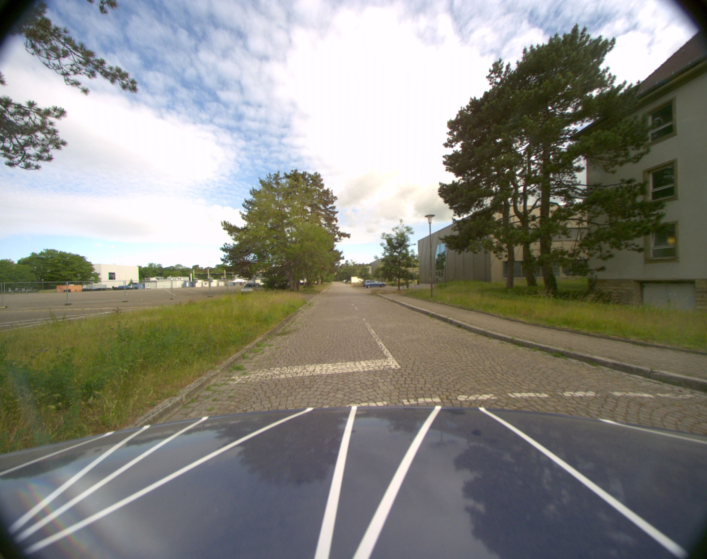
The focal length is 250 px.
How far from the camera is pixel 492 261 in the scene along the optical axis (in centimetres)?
3046

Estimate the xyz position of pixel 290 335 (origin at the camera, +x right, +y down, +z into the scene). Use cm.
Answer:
(-220, 178, 842)

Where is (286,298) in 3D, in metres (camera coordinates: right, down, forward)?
(-3.95, 0.95, 14.35)

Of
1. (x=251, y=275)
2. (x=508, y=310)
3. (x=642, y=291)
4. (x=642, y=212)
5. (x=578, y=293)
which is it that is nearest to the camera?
(x=508, y=310)

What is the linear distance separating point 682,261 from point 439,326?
51.5ft

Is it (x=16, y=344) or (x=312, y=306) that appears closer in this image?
(x=16, y=344)

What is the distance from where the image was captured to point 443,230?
44.3 metres

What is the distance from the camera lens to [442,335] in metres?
7.66

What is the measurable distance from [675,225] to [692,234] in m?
0.88

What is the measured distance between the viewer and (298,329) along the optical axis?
9.16 metres

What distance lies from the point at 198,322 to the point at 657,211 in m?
21.8

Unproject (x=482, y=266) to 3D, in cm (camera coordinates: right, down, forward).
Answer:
(1677, -207, 3262)

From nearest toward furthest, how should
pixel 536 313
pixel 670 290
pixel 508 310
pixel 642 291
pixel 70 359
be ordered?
pixel 70 359 < pixel 536 313 < pixel 508 310 < pixel 670 290 < pixel 642 291

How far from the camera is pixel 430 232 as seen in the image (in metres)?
15.9

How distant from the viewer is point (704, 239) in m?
12.8

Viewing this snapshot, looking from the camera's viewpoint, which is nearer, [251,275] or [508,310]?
[508,310]

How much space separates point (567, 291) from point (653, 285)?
434 cm

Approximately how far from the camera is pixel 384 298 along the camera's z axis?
71.1 ft

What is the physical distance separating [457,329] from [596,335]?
3347mm

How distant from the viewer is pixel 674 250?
13.8 m

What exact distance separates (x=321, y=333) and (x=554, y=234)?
1323 cm

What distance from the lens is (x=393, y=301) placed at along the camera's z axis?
1806cm

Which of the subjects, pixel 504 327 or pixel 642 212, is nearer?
pixel 504 327
